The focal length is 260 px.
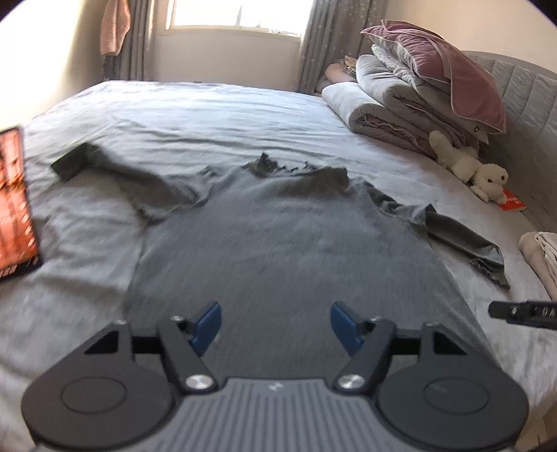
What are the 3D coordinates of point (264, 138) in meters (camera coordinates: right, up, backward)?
(-0.026, 0.246, -0.569)

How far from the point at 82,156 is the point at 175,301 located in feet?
1.161

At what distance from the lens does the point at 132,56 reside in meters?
1.649

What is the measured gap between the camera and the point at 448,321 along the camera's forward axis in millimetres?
234

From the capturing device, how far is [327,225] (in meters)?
0.330

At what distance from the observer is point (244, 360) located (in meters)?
0.178

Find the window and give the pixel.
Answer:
(236, 13)

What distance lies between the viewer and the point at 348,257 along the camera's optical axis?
0.289m

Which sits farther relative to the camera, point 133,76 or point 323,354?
point 133,76

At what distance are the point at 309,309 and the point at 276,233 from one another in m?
0.105

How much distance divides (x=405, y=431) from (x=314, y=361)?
0.502 feet

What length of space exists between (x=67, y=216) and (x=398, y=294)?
0.413 m

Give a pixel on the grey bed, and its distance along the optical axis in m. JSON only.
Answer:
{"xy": [216, 107], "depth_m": 0.773}

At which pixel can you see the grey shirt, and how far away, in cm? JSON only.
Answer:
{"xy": [278, 243], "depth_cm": 28.6}

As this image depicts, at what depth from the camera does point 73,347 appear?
150 mm

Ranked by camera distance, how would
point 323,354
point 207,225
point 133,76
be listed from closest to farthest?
point 323,354 → point 207,225 → point 133,76

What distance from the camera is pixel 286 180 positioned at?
0.385 metres

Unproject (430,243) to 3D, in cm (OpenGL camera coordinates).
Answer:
(22.9, 0.1, -33.7)

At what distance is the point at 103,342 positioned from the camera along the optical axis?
0.247 feet

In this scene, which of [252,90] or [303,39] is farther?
[303,39]
